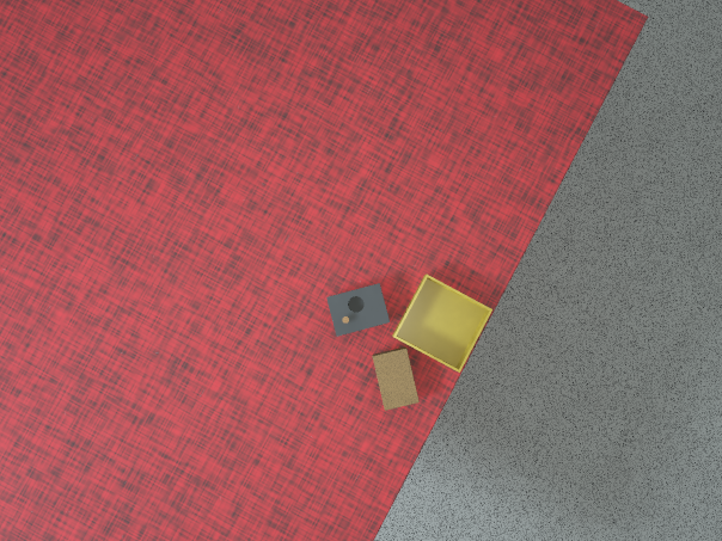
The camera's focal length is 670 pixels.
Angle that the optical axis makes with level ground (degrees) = 87
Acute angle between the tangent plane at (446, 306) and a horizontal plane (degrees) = 0
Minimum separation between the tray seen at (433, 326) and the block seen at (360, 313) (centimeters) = 1.7
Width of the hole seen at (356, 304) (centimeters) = 2.8
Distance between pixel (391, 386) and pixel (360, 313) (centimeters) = 13.9
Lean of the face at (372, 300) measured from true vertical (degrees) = 90
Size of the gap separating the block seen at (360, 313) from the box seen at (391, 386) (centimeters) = 4.9
